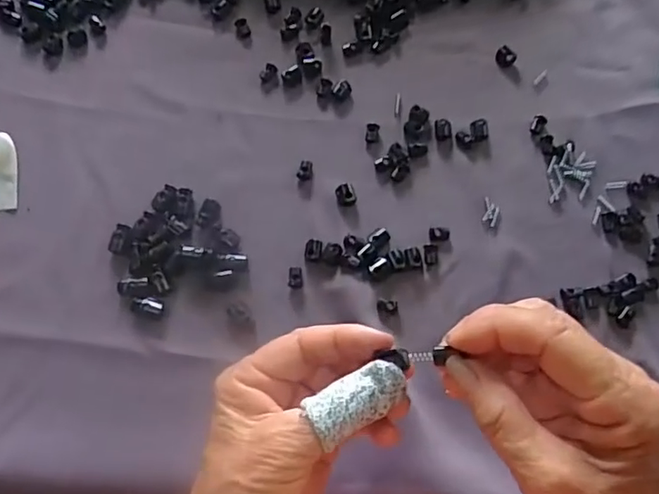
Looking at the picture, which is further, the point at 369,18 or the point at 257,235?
the point at 369,18

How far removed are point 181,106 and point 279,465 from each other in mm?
287

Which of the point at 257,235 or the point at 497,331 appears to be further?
the point at 257,235

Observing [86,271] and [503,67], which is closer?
[86,271]

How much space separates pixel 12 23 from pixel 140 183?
0.567 ft

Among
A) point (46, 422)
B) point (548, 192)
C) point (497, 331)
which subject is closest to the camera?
point (497, 331)

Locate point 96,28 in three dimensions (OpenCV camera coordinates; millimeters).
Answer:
(-182, -171, 430)

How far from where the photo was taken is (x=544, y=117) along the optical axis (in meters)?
0.419

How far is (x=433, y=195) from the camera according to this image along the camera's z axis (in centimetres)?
40.1

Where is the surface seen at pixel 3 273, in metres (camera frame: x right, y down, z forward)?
(-0.224, 0.018, 0.378)

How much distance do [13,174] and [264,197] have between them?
17.9 cm

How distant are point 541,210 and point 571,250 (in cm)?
3.5

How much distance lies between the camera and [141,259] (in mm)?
374

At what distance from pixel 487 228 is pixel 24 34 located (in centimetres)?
38.1

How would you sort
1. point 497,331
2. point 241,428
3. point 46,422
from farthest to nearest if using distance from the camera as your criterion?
point 46,422 → point 241,428 → point 497,331

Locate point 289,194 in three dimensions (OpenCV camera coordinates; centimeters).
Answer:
(-2.9, -3.8, 40.0)

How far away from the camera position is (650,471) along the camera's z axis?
7.74 inches

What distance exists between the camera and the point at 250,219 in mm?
391

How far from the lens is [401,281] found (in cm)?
38.1

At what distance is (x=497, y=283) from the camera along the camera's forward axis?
1.251 ft

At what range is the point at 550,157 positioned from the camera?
16.17 inches

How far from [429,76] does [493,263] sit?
0.155m

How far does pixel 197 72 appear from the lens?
0.426 meters
